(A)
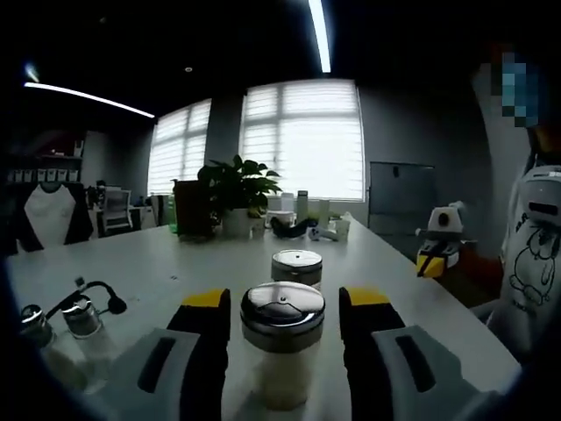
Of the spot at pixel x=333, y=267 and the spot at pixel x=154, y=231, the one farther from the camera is the spot at pixel x=154, y=231.
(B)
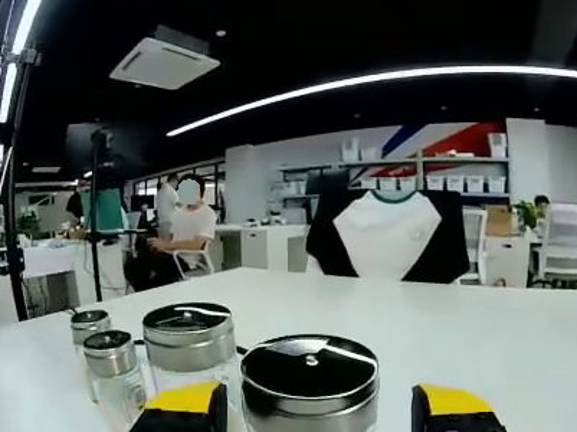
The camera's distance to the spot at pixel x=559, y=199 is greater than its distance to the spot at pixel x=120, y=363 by 3007 mm.
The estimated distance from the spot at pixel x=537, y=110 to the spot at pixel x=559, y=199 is 1487 mm.
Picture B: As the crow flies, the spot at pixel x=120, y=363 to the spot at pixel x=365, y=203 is 844 mm.
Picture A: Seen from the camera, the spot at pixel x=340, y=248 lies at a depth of 655 mm.
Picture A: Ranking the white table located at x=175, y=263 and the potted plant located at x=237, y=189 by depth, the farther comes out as the potted plant.
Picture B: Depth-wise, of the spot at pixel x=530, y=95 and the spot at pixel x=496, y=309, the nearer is the spot at pixel x=496, y=309.
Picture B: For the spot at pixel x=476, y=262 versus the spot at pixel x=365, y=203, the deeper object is the spot at pixel x=476, y=262.
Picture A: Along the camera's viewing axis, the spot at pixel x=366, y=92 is 2071 mm out.
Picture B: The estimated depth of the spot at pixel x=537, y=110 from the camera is 3423 mm.
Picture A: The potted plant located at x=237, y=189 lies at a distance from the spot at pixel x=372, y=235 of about 709 mm.
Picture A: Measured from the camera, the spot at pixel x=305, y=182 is 2419 mm away.
